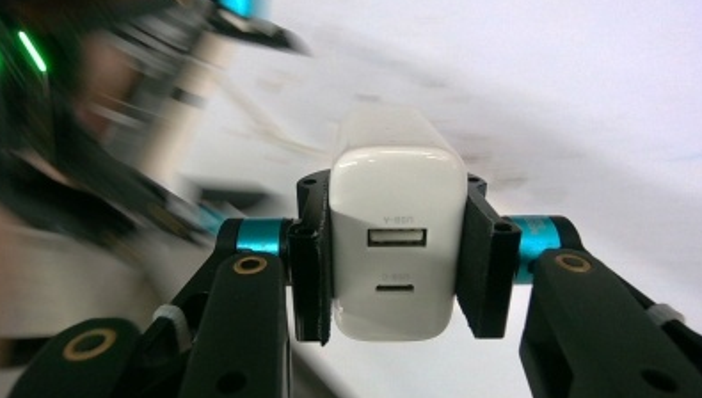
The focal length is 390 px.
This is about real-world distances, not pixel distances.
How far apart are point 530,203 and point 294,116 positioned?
29.9cm

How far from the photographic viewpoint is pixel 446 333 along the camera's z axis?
317mm

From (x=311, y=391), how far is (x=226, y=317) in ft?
1.182

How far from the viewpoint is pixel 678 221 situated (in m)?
0.251

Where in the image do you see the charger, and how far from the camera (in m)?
(397, 244), 0.095 m

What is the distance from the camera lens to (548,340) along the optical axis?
0.226ft

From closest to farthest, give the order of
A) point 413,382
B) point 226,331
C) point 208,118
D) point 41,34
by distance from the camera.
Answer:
point 226,331, point 41,34, point 413,382, point 208,118

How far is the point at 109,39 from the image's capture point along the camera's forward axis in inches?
5.55

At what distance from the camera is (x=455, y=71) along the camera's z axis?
1.220 ft

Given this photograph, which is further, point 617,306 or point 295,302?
point 295,302

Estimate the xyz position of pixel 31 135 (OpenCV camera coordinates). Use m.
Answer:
(-0.116, -0.023, 0.139)

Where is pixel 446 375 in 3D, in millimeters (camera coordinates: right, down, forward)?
(77, 142, 309)

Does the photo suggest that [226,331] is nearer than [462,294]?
Yes

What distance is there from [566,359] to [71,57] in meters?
0.171

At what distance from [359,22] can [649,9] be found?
0.282 m

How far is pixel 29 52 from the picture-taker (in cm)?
13.0

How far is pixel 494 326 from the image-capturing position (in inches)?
3.49

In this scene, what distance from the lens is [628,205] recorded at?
0.269 meters
